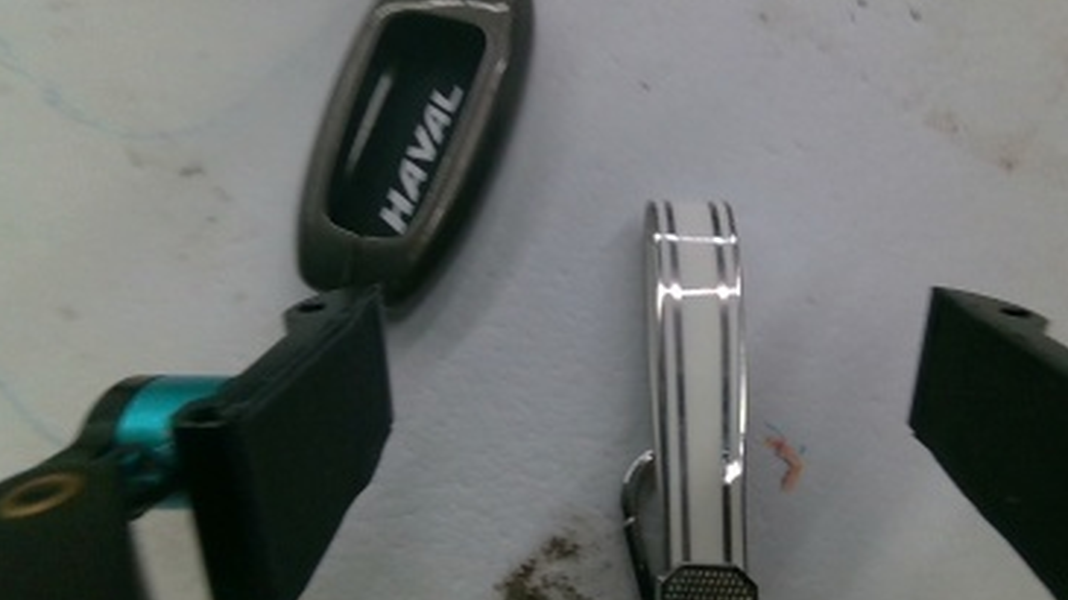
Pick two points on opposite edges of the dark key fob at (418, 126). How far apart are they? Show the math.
Real size: about 3.7 cm
Edge pixels: (335, 95), (497, 156)
Size in the image = sqrt((497 - 335)^2 + (156 - 95)^2) = 173 px
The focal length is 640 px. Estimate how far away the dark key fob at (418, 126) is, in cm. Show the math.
Depth = focal length * real size / size in the image = 640 * 3.7 / 173 = 13.7 cm
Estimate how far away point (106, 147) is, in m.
0.153
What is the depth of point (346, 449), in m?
0.084
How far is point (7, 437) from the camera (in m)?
0.133
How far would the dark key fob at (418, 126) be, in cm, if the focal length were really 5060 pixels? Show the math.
Depth = focal length * real size / size in the image = 5060 * 3.7 / 173 = 108.2 cm
